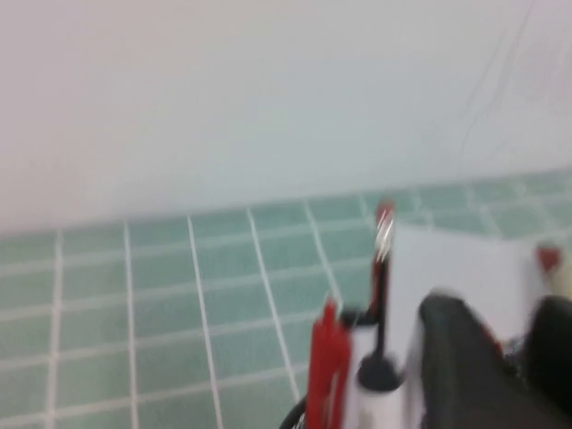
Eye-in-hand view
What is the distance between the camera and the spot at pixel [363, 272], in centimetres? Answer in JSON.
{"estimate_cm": 43.5}
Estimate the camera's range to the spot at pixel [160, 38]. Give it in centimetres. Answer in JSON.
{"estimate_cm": 35.7}
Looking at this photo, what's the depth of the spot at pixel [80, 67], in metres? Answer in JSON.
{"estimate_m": 0.361}
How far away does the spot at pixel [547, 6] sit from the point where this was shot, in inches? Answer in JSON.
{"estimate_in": 15.7}
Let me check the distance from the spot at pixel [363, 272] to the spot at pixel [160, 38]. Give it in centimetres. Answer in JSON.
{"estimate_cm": 22.5}
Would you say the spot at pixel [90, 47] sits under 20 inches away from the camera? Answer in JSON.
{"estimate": true}
